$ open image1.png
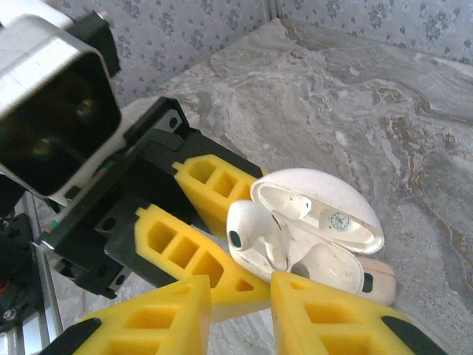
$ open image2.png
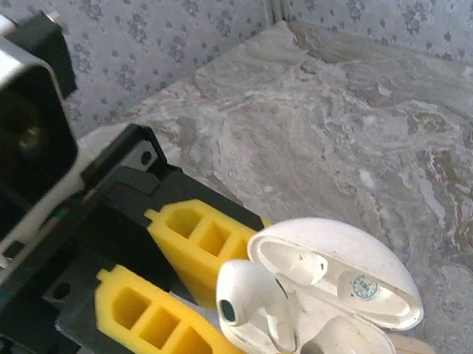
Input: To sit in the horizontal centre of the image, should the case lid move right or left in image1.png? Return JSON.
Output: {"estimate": "left"}
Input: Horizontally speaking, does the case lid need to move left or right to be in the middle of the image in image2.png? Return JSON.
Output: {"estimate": "left"}
